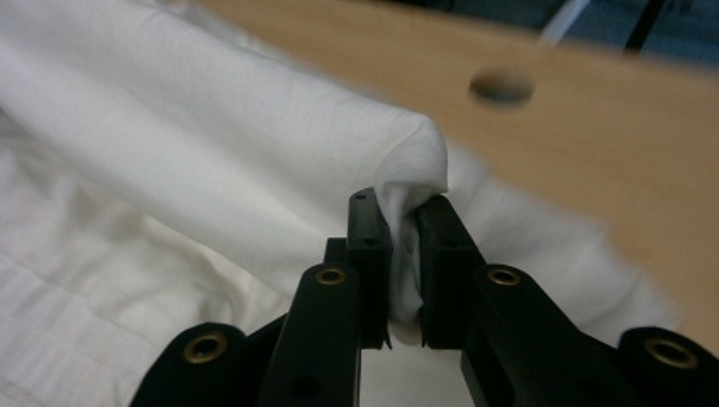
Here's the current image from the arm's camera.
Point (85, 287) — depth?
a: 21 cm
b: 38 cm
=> a: 21 cm
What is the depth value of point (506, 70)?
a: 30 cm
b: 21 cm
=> a: 30 cm
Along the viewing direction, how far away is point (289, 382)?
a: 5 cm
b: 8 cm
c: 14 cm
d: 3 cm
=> a: 5 cm
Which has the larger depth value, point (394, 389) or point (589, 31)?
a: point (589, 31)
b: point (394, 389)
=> a: point (589, 31)
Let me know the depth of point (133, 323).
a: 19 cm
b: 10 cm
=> a: 19 cm
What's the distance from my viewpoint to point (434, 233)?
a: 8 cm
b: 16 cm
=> a: 8 cm
